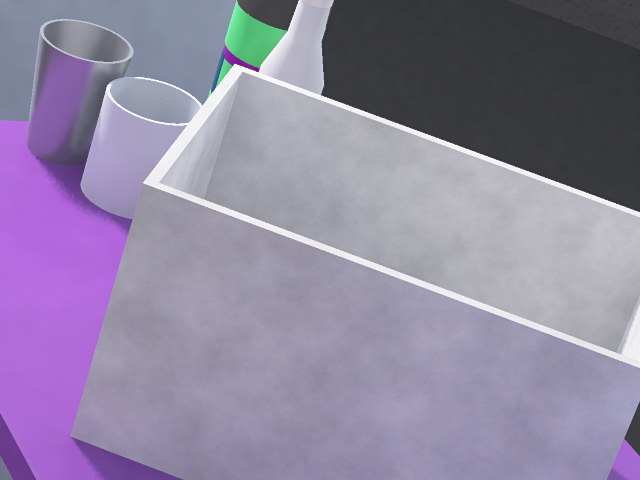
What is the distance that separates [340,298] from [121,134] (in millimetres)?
457

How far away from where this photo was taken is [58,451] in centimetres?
167.4

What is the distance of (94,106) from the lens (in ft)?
6.729

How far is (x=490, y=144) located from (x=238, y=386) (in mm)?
2861

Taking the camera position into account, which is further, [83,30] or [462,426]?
[83,30]

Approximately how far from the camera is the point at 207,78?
102.81 inches

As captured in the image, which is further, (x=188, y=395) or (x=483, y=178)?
(x=483, y=178)

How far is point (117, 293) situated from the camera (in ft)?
5.376

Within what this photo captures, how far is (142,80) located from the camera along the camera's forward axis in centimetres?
205.6

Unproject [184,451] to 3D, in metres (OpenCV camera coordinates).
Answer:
(-0.101, 0.157, 1.680)

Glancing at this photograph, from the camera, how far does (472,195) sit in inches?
71.71

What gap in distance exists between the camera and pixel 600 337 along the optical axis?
1847mm

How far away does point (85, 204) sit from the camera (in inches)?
79.76

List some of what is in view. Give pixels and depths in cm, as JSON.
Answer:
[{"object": "cup", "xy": [72, 87], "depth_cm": 203.3}]

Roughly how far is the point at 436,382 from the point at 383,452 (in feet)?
0.236

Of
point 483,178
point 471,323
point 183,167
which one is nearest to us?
point 471,323

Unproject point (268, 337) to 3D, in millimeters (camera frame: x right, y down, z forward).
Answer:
(-37, 70, 1626)

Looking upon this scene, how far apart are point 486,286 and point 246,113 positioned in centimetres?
24.1
